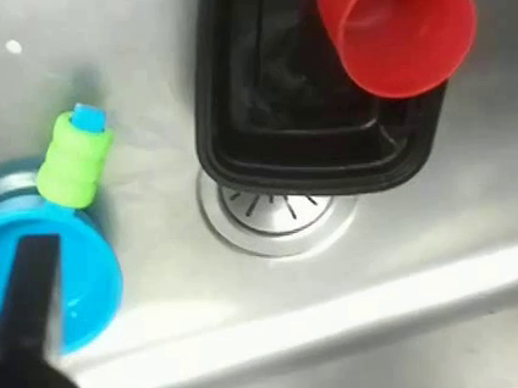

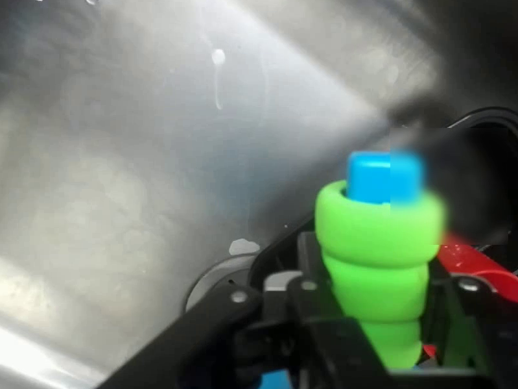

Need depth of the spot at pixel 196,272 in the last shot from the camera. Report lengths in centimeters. 37.5 cm.
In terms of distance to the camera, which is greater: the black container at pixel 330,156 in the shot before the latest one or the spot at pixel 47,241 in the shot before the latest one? The black container at pixel 330,156 in the shot before the latest one.
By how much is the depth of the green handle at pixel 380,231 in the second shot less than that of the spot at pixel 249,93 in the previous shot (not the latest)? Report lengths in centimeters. 45.7 cm.
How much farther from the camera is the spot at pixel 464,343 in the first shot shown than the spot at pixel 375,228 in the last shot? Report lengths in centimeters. 51.0 cm.
